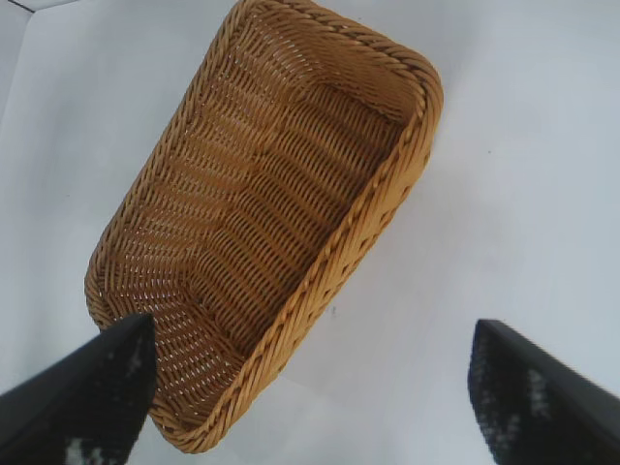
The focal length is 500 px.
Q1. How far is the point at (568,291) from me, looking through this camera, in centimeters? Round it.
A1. 29 centimeters

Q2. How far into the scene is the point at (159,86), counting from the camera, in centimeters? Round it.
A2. 51 centimeters

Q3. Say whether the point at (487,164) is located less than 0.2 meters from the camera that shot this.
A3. no

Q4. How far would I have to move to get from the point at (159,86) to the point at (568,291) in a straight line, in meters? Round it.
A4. 0.42 meters

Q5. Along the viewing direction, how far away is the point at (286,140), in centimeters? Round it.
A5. 41 centimeters

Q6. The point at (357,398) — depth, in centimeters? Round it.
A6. 34 centimeters

